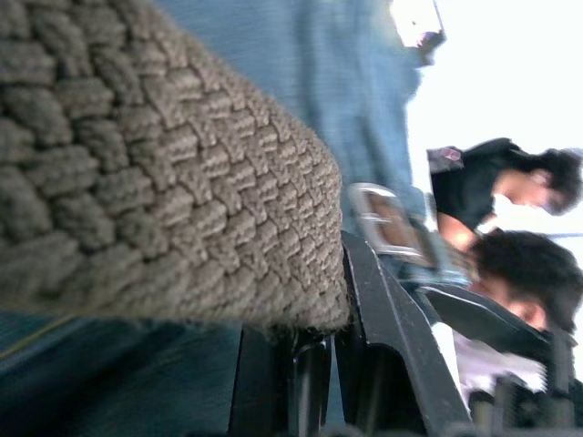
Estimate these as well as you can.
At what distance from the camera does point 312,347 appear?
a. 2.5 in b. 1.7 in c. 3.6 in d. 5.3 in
a.
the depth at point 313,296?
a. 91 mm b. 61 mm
b.
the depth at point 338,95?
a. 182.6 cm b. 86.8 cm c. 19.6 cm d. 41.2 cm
c.
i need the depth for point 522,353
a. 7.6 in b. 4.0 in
a.
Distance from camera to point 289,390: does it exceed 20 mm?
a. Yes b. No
a.
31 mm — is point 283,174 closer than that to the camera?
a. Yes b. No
b.
